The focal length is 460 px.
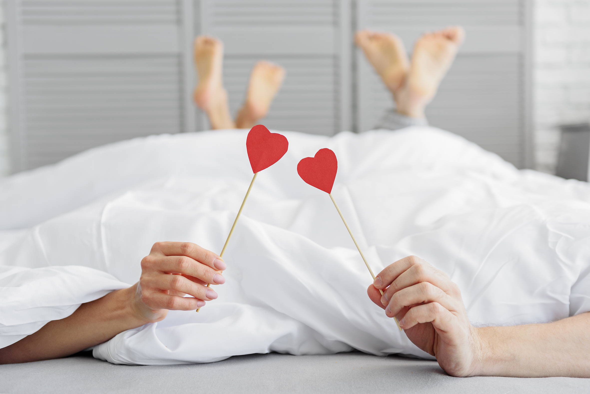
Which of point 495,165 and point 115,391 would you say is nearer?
point 115,391

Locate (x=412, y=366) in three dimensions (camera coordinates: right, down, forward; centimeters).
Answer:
(16, 22, 61)

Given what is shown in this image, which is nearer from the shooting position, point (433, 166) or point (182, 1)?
point (433, 166)

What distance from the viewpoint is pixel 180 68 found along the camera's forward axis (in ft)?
8.30

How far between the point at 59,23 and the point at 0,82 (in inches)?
18.5

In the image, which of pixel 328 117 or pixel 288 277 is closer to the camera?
pixel 288 277

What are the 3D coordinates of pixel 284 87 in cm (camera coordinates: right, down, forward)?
(-6, -60, 257)

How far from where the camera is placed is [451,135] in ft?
4.99

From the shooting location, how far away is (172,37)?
8.20ft

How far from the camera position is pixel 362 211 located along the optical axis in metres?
0.85

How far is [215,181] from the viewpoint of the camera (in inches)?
44.4

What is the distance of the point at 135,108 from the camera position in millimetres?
2551

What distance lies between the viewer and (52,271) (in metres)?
0.65

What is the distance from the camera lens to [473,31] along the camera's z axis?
2562 millimetres

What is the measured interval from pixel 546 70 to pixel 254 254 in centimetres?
260

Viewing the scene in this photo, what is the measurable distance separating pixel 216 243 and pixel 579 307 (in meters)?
0.53

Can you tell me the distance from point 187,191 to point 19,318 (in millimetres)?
467

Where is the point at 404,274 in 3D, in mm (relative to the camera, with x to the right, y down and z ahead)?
(128, 91, 546)

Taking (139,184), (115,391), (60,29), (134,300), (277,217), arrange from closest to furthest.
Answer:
(115,391) < (134,300) < (277,217) < (139,184) < (60,29)

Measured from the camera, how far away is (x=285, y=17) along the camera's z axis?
2.53m

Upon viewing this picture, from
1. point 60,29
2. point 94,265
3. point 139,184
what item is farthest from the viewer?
point 60,29

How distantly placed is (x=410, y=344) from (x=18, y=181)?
1.18 metres

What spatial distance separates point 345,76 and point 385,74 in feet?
2.19
